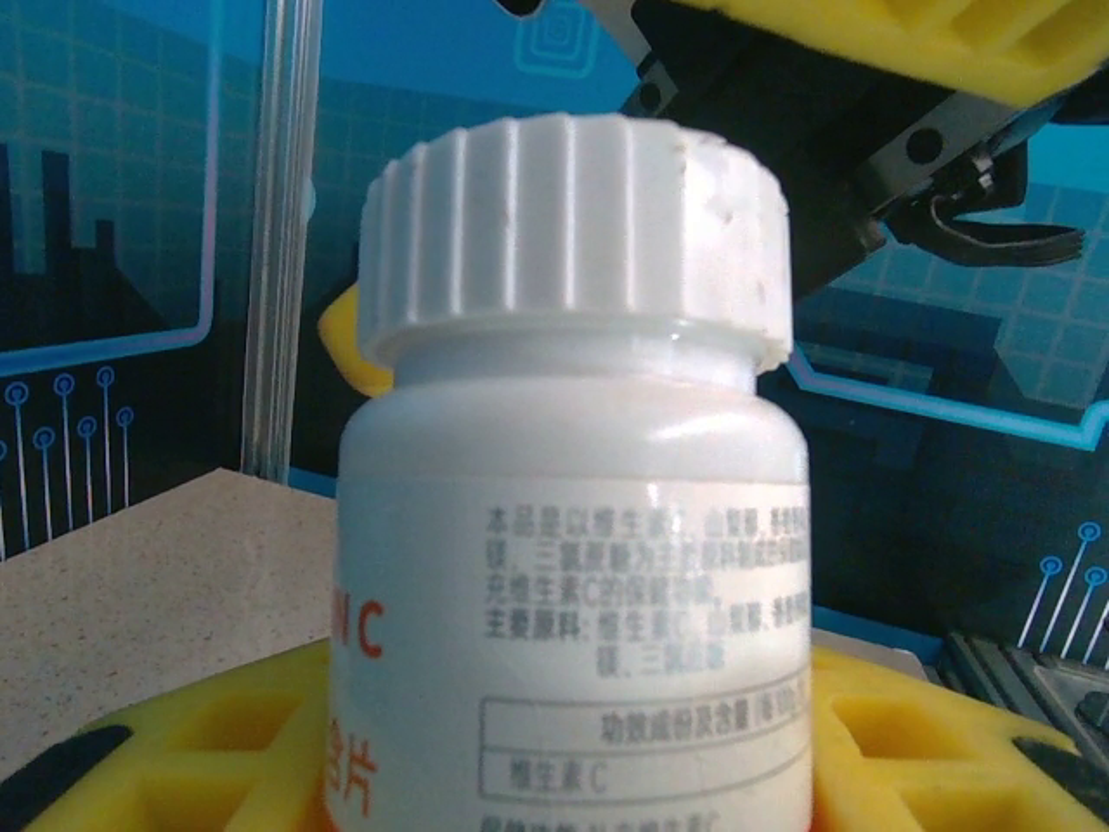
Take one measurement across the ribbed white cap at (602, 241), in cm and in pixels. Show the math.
Real span ≈ 3.8 cm
Edges: (361, 238), (787, 244)
Span in the image = √((787 - 361)² + (244 - 238)²) = 426 px
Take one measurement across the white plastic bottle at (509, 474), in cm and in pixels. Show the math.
Real span ≈ 3.9 cm
Edges: (340, 474), (806, 474)
Span in the image = 806 - 340 = 466 px
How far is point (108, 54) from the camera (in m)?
0.488
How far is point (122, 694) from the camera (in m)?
0.391
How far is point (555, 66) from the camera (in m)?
0.607
